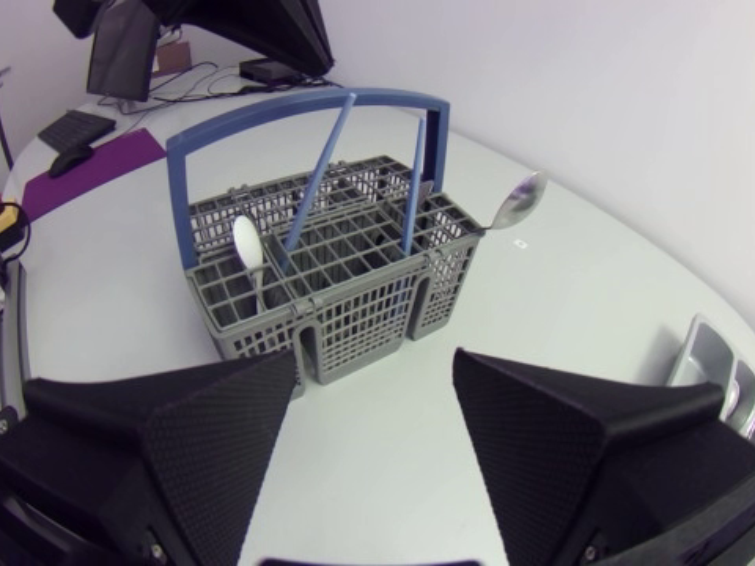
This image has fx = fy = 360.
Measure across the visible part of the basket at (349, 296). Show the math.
Physical size ≈ 18.1 cm
Edge pixels: (303, 173), (374, 359)
Size in the image = √((374 − 303)² + (359 − 173)²) = 199 px
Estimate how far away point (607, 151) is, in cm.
54.8
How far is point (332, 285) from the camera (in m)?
0.222
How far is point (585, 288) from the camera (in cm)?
42.2
